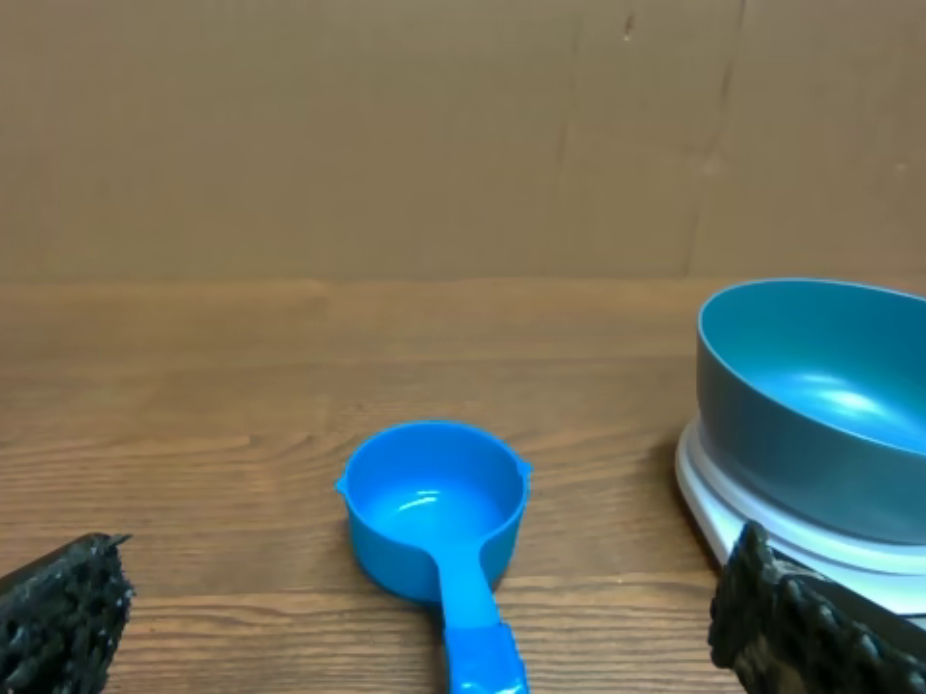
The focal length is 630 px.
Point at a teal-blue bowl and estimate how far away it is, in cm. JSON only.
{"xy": [874, 392], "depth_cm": 35.9}
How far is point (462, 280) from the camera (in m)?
0.616
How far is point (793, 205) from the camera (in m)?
0.611
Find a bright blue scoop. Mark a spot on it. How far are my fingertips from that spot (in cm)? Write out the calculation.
Where the fingertips would meet: at (426, 569), depth ≈ 9.5 cm
Bright blue scoop: at (433, 484), depth ≈ 34.0 cm
Forward = object depth − fingertip depth = 34.0 − 9.5 = 24.5 cm
Right of the fingertips ≈ 0.1 cm
Down from the fingertips ≈ 4.0 cm
Total distance = √(forward² + right² + down²) = √(24.5² + 0.1² + 4.0²) = 24.8 cm
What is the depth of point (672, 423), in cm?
41.6
